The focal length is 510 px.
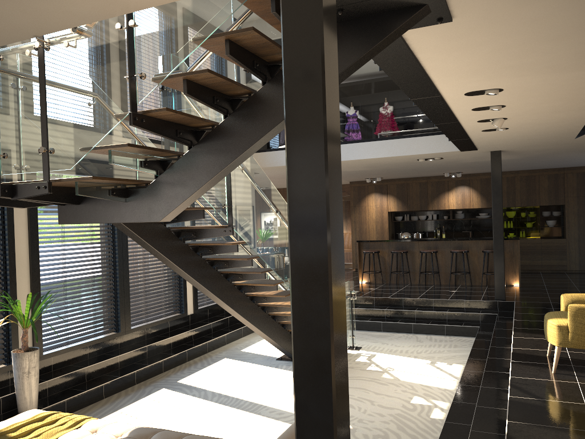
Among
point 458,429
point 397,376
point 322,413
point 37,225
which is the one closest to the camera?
point 322,413

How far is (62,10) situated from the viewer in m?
2.66

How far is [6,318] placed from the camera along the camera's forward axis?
5.67 meters

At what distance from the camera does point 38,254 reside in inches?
237

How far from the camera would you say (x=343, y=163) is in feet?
34.1

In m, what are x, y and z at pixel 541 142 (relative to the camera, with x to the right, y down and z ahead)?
(4.08, -1.37, 8.28)

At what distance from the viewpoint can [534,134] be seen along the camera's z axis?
7409 millimetres

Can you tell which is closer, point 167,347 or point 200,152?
point 200,152

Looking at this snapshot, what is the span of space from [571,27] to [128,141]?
4.02 m

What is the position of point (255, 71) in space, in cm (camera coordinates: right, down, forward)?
(-22, -91, 298)

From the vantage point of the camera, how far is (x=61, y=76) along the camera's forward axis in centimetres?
314

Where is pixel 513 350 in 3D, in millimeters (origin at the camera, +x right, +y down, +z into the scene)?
(2511, 1402, 5746)

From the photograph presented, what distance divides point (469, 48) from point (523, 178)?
11030 mm

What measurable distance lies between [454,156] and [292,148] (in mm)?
8434

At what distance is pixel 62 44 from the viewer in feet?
10.3

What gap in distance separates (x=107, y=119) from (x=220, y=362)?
5393mm

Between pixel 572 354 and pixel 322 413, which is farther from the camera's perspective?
pixel 572 354

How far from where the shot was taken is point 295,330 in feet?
6.62

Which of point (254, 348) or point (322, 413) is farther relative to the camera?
point (254, 348)

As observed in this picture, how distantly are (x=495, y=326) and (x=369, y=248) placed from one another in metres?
4.65

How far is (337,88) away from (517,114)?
457 cm

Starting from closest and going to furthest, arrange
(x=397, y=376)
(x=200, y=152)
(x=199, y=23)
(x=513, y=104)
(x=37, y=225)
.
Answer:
(x=199, y=23)
(x=200, y=152)
(x=513, y=104)
(x=37, y=225)
(x=397, y=376)

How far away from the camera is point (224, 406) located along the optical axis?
581 cm
